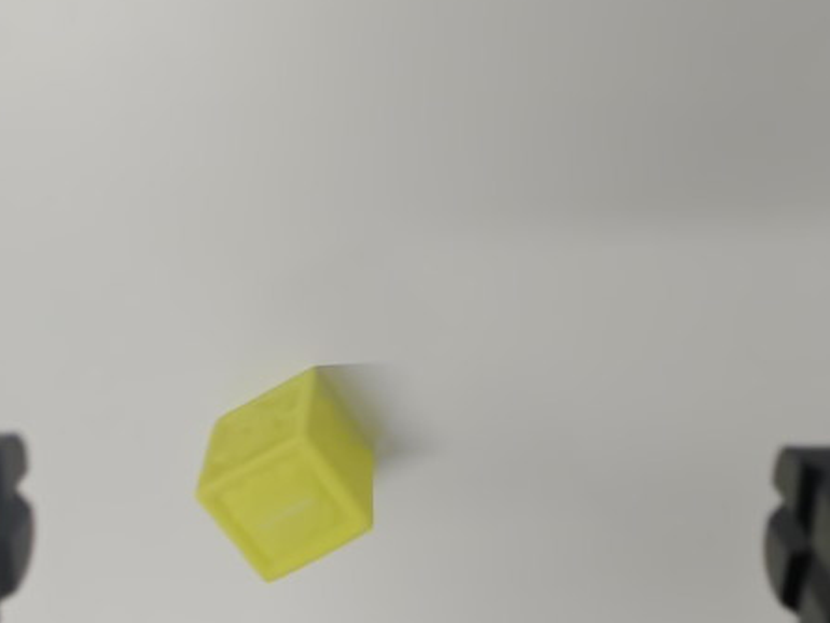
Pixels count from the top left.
- In the real world, how wide is the cube in cm?
- 7.3 centimetres
- What's the depth of the cube in this frame in cm?
- 38.7 centimetres
